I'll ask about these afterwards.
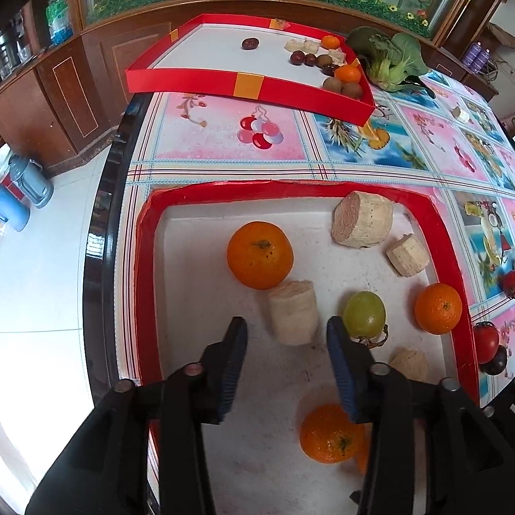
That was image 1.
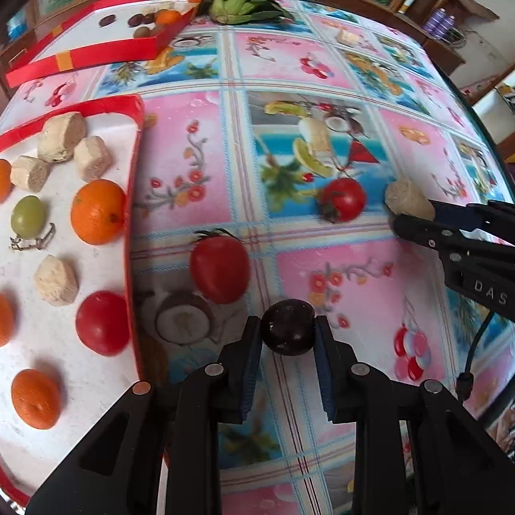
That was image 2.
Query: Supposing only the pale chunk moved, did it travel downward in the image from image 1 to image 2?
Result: no
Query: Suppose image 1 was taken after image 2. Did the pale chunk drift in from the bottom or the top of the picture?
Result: the top
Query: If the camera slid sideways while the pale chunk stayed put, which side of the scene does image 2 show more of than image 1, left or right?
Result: left
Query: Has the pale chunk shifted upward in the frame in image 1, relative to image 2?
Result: no
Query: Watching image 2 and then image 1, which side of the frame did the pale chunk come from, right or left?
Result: right
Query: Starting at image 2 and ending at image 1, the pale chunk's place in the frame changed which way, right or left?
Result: left
